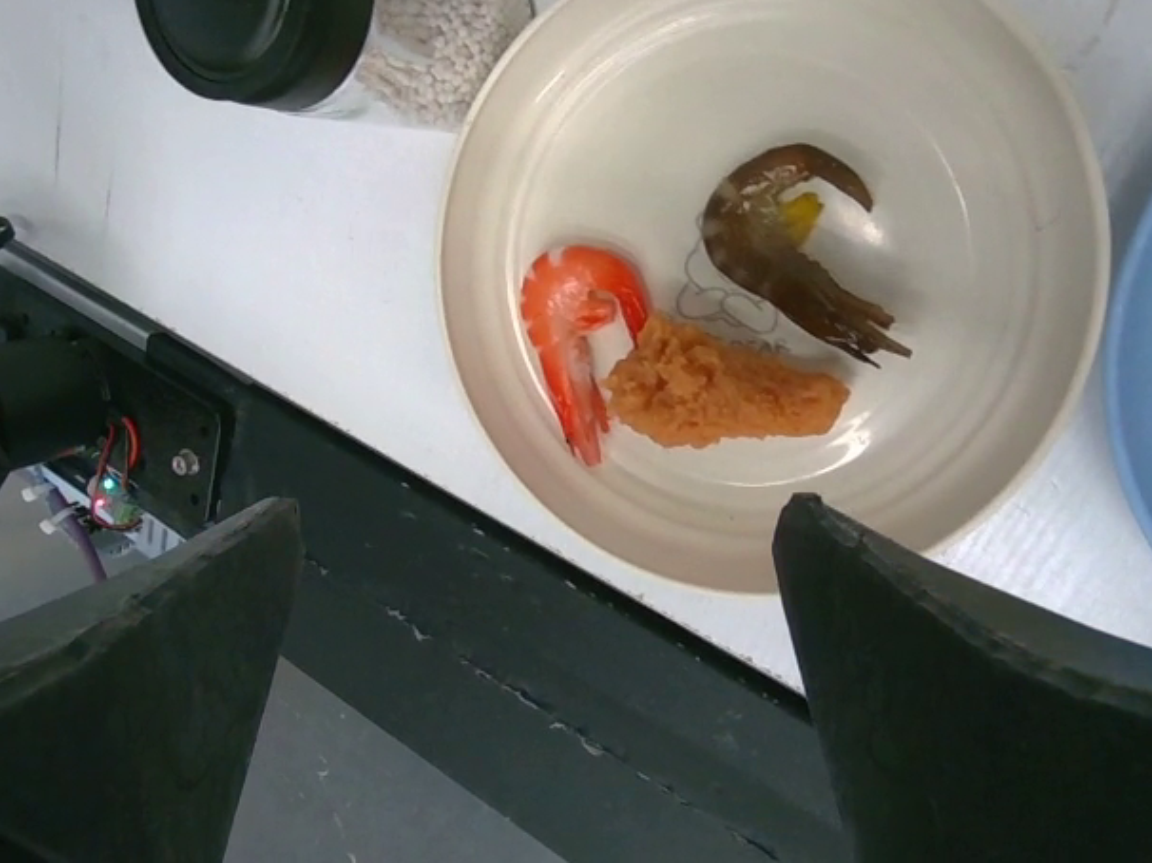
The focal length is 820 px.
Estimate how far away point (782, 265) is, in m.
0.25
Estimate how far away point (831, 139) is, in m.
0.24
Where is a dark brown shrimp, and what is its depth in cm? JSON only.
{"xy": [753, 253], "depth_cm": 25.2}
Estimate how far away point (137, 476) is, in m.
0.43
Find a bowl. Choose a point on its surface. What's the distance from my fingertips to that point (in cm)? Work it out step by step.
Where the fingertips would meet: pixel (539, 512), depth ≈ 14.9 cm
Bowl: pixel (713, 56), depth ≈ 24.9 cm
Ahead = object depth - fingertip depth = 24.9 - 14.9 = 10.0 cm
Right of the fingertips ≈ 5.2 cm
Down from the fingertips ≈ -12.7 cm
Distance = sqrt(ahead^2 + right^2 + down^2) = sqrt(10.0^2 + 5.2^2 + (-12.7)^2) = 17.0 cm
